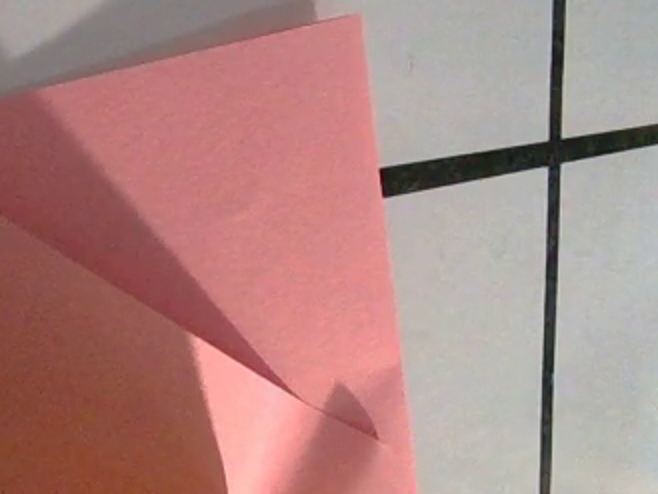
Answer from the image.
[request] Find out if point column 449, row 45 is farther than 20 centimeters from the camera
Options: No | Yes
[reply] No
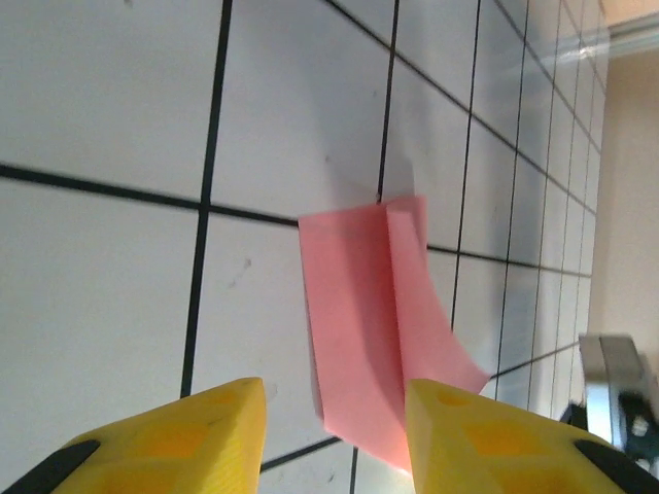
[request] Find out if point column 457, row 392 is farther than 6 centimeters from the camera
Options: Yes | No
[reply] Yes
